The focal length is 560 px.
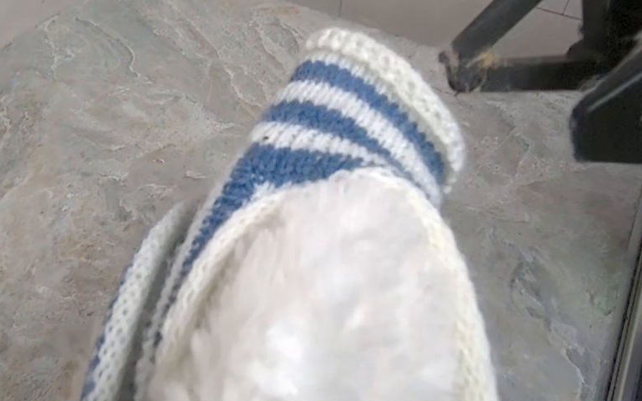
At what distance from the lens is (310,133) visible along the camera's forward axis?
127mm

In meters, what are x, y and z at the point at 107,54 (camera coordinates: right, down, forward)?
(-0.270, -0.170, 0.661)

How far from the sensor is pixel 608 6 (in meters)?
0.191

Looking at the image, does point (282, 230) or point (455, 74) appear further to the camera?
point (455, 74)

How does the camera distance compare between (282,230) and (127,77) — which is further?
(127,77)

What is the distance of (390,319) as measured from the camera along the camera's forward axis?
4.04 inches

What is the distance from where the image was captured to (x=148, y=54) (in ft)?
2.190

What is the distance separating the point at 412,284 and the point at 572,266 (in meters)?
0.448

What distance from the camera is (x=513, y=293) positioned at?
0.489 m

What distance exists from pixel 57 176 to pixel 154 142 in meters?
0.103

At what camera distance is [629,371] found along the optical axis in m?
0.452

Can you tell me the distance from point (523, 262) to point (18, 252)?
43.5 cm

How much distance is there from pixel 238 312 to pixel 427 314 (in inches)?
1.48

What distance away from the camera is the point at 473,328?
113 millimetres

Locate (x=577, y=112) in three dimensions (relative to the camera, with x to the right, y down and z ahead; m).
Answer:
(0.063, -0.021, 0.155)

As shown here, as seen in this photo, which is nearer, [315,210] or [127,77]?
[315,210]

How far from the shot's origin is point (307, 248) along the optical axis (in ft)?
0.328

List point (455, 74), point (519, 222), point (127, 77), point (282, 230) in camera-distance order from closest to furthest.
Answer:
point (282, 230)
point (455, 74)
point (519, 222)
point (127, 77)

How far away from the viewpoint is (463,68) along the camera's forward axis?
7.69 inches

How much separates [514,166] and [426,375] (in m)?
0.518

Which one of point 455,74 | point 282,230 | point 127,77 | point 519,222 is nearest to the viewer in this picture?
point 282,230

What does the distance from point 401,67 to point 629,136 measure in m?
0.059

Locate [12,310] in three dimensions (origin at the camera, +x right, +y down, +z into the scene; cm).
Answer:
(-25.0, 8.4, 41.8)
